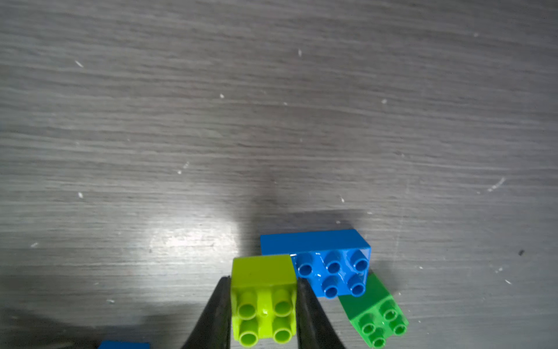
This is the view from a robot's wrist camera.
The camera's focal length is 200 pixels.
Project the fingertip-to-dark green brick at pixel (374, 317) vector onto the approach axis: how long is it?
13 mm.
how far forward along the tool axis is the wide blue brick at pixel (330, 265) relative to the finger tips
17 mm.
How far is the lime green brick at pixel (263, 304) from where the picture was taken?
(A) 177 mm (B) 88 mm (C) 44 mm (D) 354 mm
(B) 88 mm
